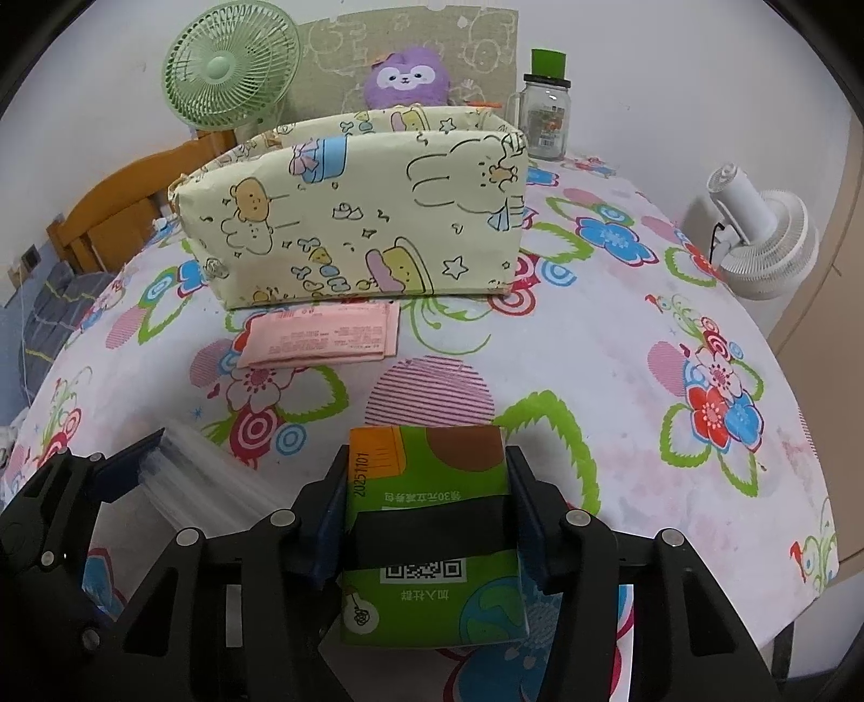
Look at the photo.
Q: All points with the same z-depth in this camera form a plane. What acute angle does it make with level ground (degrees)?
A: ~42 deg
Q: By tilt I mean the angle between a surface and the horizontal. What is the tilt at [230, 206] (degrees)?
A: ~90 deg
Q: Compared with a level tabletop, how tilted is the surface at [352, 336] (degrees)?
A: ~6 deg
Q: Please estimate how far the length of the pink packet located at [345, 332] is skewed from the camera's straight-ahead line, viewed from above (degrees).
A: ~88 deg
